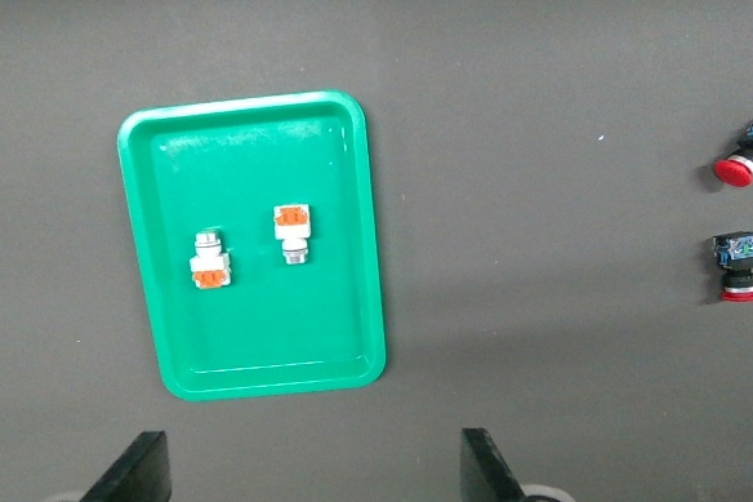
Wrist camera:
Question: Left or right: which way must the jaws travel to line up with the green tray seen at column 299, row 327?
Answer: left

Question: What's the along-axis gap between the gripper tips and the green tray? Use centimeters. Leave out the unit.
Answer: 43.1

